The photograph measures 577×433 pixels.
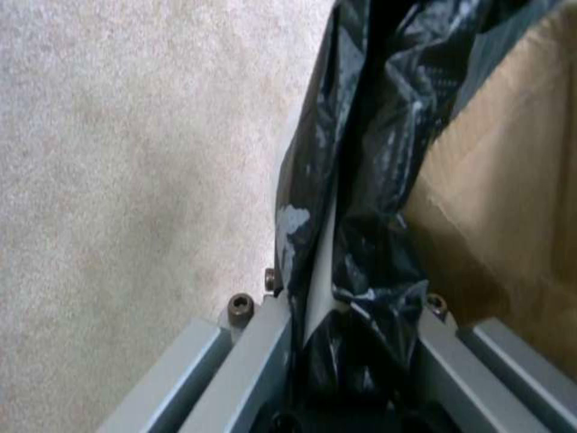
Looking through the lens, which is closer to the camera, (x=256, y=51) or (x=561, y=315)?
(x=561, y=315)

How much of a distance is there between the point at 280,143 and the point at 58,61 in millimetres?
369

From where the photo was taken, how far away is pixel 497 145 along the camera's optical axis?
10.4cm

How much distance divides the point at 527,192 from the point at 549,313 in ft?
0.10

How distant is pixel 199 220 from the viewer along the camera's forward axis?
0.48 meters

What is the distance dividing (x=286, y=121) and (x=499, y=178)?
56.6 centimetres

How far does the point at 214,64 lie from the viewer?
1.637ft

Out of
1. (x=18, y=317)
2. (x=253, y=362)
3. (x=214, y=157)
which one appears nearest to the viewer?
(x=253, y=362)

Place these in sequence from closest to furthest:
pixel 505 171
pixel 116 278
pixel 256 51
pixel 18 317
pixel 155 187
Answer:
pixel 505 171 → pixel 18 317 → pixel 116 278 → pixel 155 187 → pixel 256 51

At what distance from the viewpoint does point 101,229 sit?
372 millimetres

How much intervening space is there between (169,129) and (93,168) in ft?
0.36

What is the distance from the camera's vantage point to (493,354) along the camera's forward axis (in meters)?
0.08

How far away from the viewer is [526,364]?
7.7 centimetres

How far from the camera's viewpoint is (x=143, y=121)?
0.41 meters

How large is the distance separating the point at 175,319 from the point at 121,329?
0.244 feet

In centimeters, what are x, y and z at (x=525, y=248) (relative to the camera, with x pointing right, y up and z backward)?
(8.1, -0.8, -10.0)

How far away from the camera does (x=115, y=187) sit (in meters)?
0.39

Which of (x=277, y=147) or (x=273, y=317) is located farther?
(x=277, y=147)

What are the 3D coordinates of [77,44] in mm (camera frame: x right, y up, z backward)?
(-257, 157, -357)

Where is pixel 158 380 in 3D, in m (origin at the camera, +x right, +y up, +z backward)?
(-0.032, -0.031, -0.073)

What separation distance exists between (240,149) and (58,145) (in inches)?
10.77

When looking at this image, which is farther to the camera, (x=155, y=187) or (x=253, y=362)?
(x=155, y=187)

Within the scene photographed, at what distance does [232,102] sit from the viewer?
1.724ft
